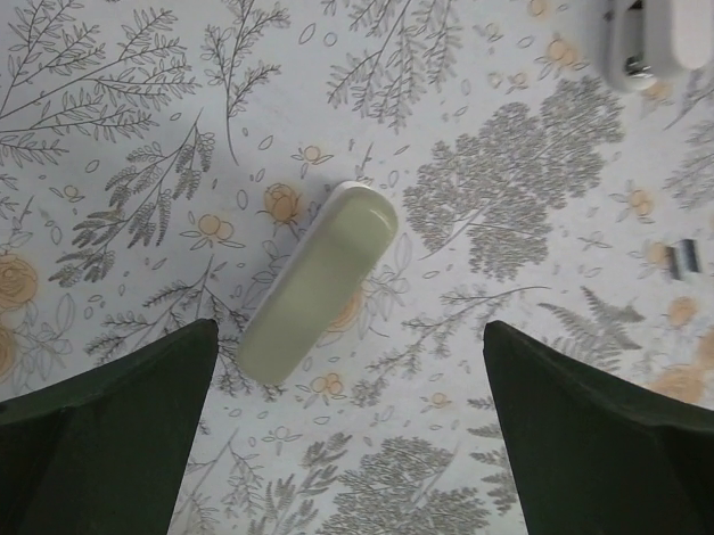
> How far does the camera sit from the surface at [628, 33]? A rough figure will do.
223 millimeters
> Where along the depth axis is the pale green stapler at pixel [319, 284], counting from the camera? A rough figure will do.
188 millimeters
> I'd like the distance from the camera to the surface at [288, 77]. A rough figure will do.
218 millimeters
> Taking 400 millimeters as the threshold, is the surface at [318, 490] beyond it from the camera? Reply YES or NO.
NO
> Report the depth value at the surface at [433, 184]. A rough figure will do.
237 millimeters
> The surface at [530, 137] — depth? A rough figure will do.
238 millimeters
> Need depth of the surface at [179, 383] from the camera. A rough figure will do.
118 millimeters
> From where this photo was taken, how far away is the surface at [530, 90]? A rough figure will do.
233 millimeters
